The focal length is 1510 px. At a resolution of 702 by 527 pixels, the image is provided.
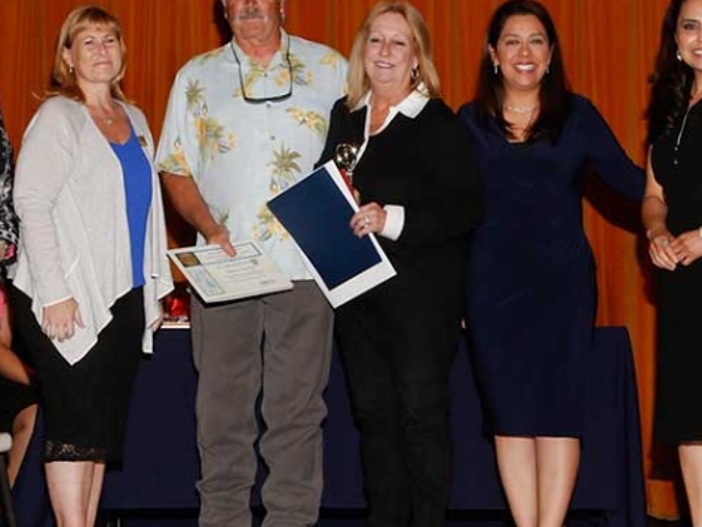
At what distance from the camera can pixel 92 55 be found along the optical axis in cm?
433

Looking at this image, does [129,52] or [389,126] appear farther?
[129,52]

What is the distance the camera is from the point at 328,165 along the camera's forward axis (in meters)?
4.21

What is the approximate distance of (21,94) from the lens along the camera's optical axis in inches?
243

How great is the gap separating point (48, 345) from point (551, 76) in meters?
1.63

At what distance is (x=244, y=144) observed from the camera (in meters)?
4.49

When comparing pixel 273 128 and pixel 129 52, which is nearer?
pixel 273 128

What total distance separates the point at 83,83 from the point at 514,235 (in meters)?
1.32

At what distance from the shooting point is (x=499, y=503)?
16.5ft

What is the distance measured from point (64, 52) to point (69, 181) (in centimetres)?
40

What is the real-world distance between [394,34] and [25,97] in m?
2.32

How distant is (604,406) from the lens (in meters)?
4.98

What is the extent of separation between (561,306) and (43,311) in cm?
147

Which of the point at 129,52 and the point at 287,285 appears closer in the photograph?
the point at 287,285

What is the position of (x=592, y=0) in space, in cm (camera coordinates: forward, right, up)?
(617, 98, 107)

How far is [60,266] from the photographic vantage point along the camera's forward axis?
423 centimetres

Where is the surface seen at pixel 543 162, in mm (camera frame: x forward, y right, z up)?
(4320, 549, 288)

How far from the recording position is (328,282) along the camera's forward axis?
4360mm

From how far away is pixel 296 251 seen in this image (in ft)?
14.6

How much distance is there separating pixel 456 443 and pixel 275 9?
156cm

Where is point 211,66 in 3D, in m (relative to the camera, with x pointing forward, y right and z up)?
(4.59, -0.43, 0.60)
